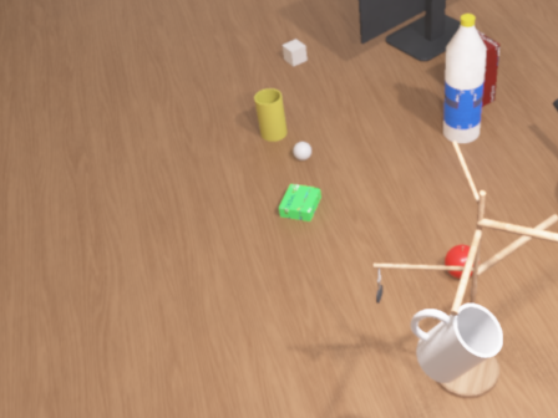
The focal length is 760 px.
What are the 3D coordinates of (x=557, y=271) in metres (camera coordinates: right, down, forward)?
(0.560, 0.126, 1.486)

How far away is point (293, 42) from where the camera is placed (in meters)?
2.128

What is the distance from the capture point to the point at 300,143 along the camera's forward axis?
5.940 ft

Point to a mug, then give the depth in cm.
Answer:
(447, 346), 98.3 cm

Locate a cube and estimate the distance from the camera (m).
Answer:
(294, 52), 2.103 m

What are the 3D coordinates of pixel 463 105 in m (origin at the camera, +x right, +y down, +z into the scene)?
(0.426, -0.240, 1.732)

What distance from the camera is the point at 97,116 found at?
6.753 feet

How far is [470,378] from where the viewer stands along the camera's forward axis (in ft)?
4.332

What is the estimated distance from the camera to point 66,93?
2.151m

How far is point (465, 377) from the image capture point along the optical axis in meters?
1.324

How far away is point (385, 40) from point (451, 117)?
47.9 cm

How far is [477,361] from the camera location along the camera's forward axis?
974 millimetres

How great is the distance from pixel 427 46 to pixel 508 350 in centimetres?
102.7

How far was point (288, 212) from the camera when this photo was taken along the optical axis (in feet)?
5.512
